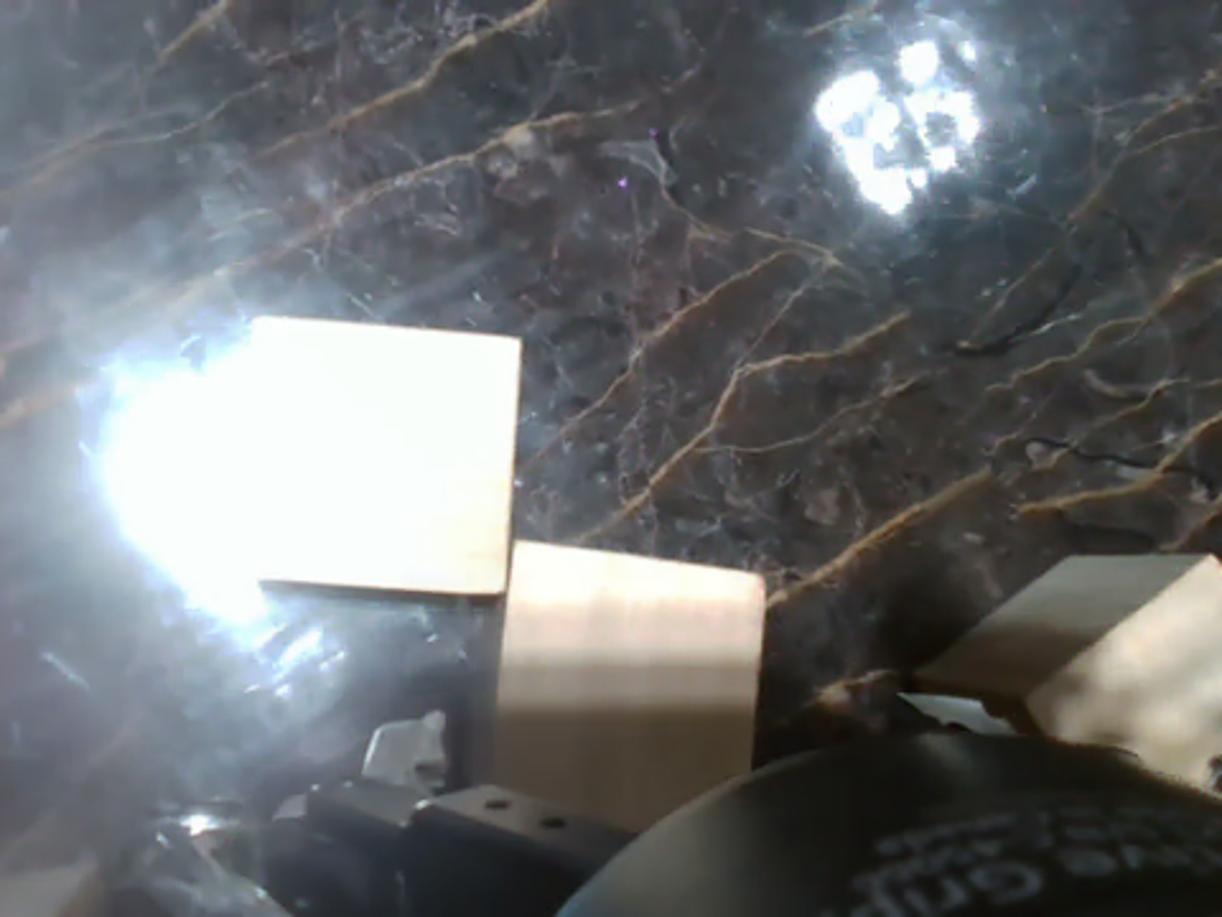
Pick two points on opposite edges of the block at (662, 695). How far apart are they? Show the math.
True size ≈ 4.7 cm
Edge pixels: (500, 676), (755, 707)
Size in the image = √((755 − 500)² + (707 − 676)²) = 257 px
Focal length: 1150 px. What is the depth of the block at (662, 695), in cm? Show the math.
Distance = focal length × true size / size in the image = 1150 × 4.7 / 257 = 21.0 cm
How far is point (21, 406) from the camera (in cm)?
25.2
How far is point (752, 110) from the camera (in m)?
0.275
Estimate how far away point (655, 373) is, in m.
0.267
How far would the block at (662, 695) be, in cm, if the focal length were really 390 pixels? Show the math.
Distance = focal length × true size / size in the image = 390 × 4.7 / 257 = 7.1 cm
